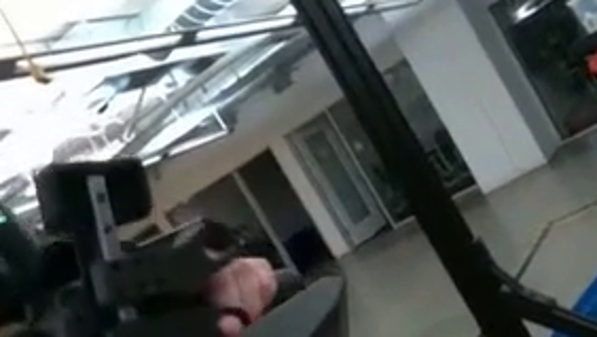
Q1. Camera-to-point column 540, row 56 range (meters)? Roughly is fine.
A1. The camera is 5.3 m from point column 540, row 56.

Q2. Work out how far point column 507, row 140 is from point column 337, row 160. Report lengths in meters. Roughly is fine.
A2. Around 1.4 m, point to point.

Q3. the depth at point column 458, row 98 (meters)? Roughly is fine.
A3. Approximately 5.5 m.

